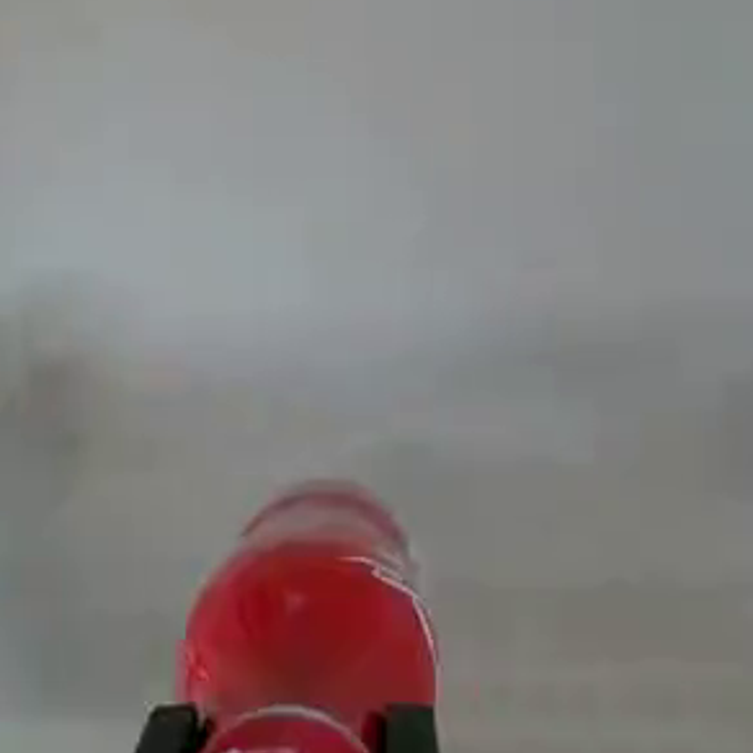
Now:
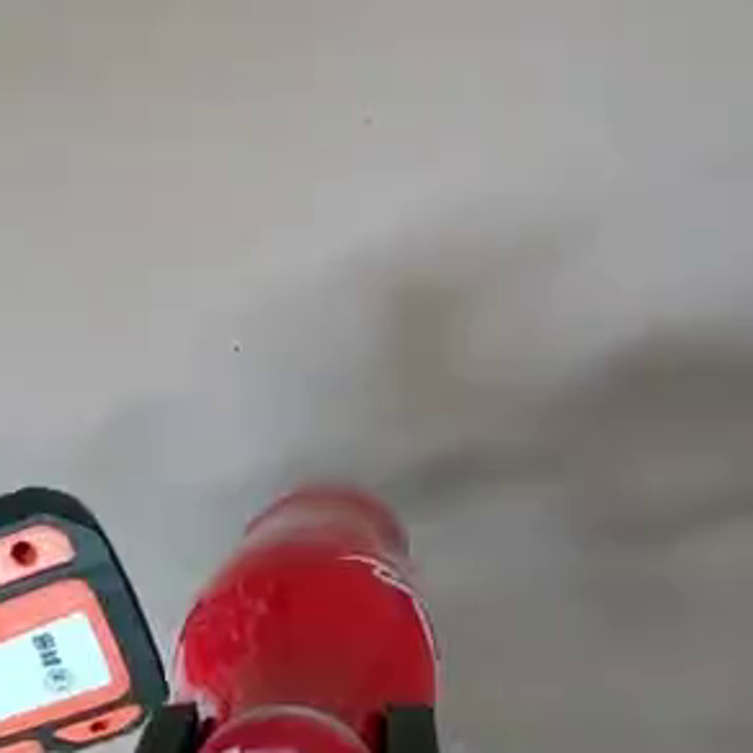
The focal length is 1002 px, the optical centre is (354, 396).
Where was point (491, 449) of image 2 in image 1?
[158, 417]
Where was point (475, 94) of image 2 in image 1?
[162, 149]
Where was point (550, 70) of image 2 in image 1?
[215, 143]
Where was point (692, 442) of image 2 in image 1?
[295, 420]
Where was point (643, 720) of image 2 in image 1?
hidden
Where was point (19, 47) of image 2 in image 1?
out of view
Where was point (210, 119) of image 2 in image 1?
out of view
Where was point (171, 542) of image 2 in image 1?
out of view
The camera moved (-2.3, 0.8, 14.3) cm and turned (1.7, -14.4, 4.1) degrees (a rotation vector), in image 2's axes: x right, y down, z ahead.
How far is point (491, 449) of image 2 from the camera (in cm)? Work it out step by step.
Match in image 1: (158, 417)
Lens distortion: small
Without the rotation = (158, 417) rotated by (-1.7, 14.4, -4.1) degrees = (415, 451)
Disparity in x = 415 - 491 = -76 px
Pixels from centre = 415 - 354 = 61 px
Depth = (focal length * move right - pixels from centre * move ahead) / disparity = (1002 * (-2.3) - 61 * 14.3) / (-76) = (-2304.6 - 872.3) / (-76) = -3176.9 / (-76) = 41.8 cm
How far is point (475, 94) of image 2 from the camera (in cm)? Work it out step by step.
Match in image 1: (162, 149)
Lens distortion: small
Without the rotation = (162, 149) rotated by (-1.7, 14.4, -4.1) degrees = (401, 190)
Disparity in y = 190 - 94 = 96 px
Pixels from centre = 190 - 396 = -206 px
Depth = (focal length * move down - pixels from centre * move ahead) / disparity = (1002 * 0.8 - (-206) * 14.3) / 96 = (801.6 - (-2945.8)) / 96 = 3747.4 / 96 = 39.0 cm
